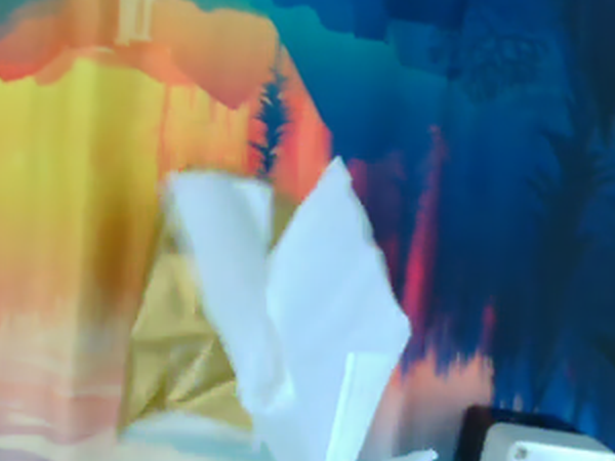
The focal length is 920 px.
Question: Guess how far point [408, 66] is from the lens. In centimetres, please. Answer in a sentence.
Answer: From the lens, point [408, 66] is about 52.4 cm away.

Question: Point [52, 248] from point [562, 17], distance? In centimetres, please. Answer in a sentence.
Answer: distance from point [52, 248] to point [562, 17] is roughly 31.7 cm

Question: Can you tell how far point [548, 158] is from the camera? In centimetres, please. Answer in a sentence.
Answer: The camera sees point [548, 158] at a depth of 55.4 cm.

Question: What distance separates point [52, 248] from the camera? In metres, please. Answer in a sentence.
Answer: The range from the camera to point [52, 248] is 0.494 m.

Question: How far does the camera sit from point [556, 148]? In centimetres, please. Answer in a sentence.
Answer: The range from the camera to point [556, 148] is 55.4 cm.

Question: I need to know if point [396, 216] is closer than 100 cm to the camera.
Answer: Yes

